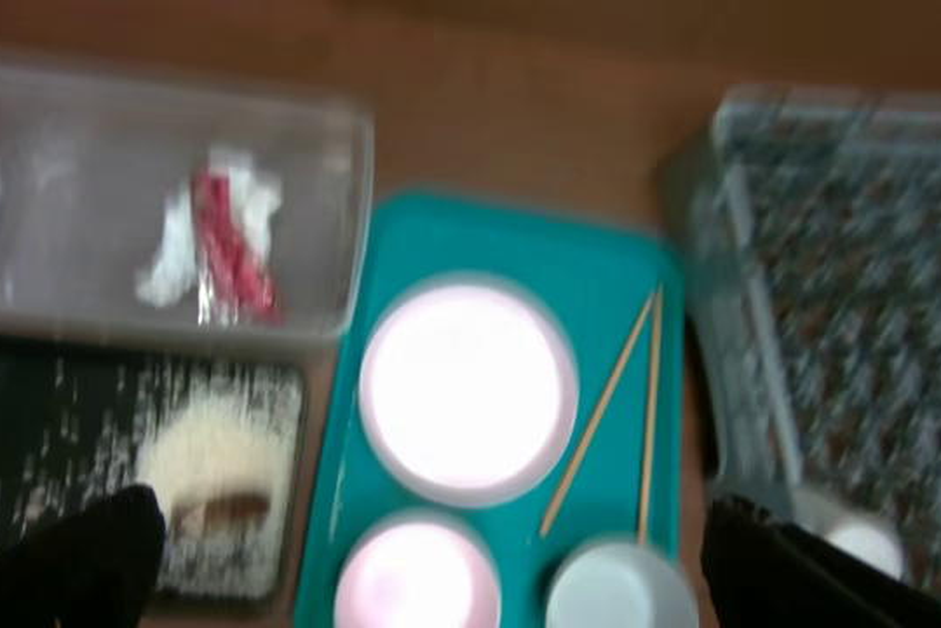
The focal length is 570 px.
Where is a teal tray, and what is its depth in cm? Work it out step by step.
Position in the image: (591, 267)
Opposite edges: (332, 405), (678, 459)
Size in pixels = √((678 − 332)² + (459 − 405)²) = 350 px
True size ≈ 30.8 cm
Distance = focal length × true size / size in pixels = 570 × 30.8 / 350 = 50.2 cm
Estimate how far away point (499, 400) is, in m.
0.495
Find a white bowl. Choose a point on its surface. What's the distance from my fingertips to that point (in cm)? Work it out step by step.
Where the fingertips would meet: at (430, 516), depth ≈ 9.5 cm
White bowl: at (466, 368), depth ≈ 49.8 cm
Ahead = object depth − fingertip depth = 49.8 − 9.5 = 40.3 cm
Right of the fingertips ≈ 2.7 cm
Down from the fingertips ≈ 1.3 cm
Distance = √(ahead² + right² + down²) = √(40.3² + 2.7² + 1.3²) = 40.4 cm
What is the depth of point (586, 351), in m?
0.523
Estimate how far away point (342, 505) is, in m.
0.458
